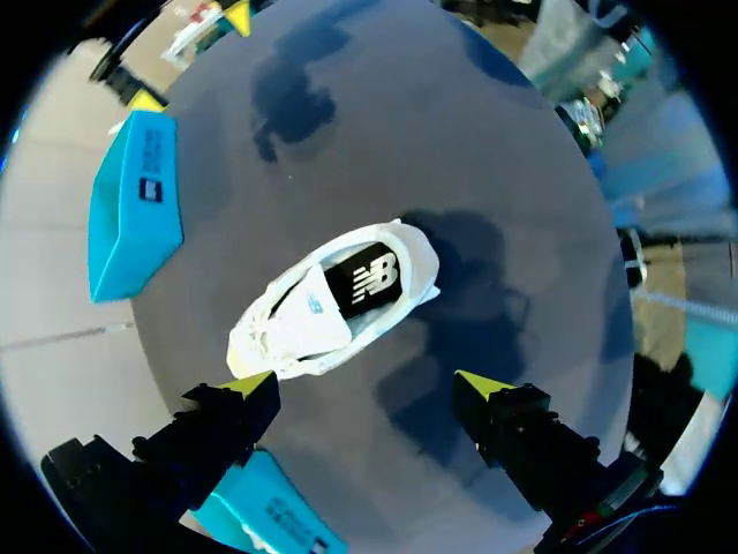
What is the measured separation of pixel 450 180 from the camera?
255 millimetres

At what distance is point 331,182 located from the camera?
0.285 metres

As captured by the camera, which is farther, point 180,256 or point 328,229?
point 180,256

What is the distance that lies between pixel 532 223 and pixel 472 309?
5.08 inches

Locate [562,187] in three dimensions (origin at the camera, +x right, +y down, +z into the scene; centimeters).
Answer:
(25.1, -12.3, 22.1)

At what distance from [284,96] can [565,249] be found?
468mm

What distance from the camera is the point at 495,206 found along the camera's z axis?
245 mm

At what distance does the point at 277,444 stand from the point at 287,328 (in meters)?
0.274

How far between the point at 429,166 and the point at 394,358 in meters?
0.231

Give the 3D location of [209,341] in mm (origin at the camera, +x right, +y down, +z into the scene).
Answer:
(-267, 99, 343)

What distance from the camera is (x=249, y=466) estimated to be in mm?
285

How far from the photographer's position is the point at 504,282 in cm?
24.7

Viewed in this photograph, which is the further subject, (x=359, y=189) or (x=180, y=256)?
(x=180, y=256)

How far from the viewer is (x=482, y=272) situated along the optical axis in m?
0.253

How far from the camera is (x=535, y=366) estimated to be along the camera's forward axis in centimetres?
24.0

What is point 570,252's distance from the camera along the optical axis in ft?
0.737

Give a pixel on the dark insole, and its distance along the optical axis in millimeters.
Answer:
[371,279], 238 millimeters
